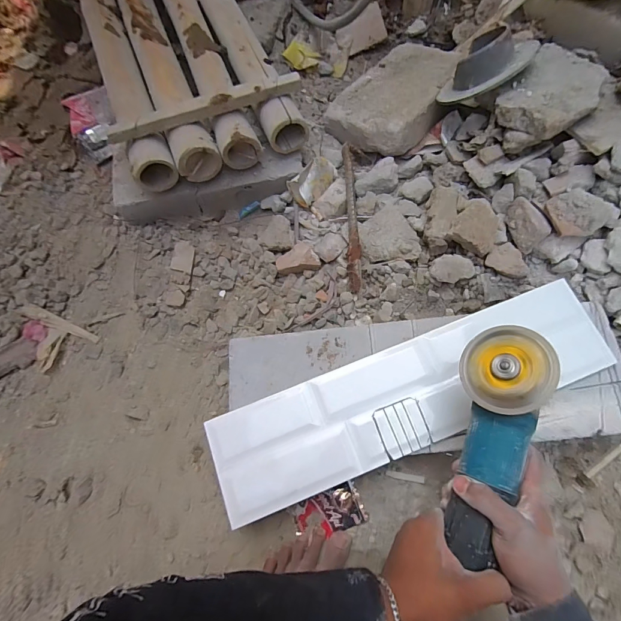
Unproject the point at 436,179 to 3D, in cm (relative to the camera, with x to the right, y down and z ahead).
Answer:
(24.1, -24.8, 64.4)

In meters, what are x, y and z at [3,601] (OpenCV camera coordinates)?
(-0.382, 0.367, 0.480)

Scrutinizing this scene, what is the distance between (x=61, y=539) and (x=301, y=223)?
0.622 m

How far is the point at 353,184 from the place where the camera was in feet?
2.283

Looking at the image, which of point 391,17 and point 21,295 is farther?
point 391,17

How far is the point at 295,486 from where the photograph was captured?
0.491 metres

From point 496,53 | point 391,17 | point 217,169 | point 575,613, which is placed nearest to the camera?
point 575,613

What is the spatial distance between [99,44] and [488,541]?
105.9cm

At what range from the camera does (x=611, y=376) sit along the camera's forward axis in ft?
1.571

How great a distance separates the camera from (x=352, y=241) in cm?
64.4

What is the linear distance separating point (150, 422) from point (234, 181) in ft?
1.560

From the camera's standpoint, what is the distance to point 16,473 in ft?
1.818

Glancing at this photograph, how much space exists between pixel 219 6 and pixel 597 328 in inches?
38.13

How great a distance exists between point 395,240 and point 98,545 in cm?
65.2

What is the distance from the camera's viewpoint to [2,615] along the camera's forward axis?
47.3 centimetres

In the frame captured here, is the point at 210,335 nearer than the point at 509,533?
No

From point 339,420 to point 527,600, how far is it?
0.277 meters

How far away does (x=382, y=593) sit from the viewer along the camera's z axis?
320 millimetres

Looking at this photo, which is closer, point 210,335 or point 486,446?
point 486,446

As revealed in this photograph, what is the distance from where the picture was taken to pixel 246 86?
656 mm

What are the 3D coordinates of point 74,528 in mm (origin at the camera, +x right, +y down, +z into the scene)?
(-326, 306, 525)

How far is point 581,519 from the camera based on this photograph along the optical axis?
0.494 meters

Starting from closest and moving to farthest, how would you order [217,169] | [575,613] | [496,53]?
[575,613] < [496,53] < [217,169]
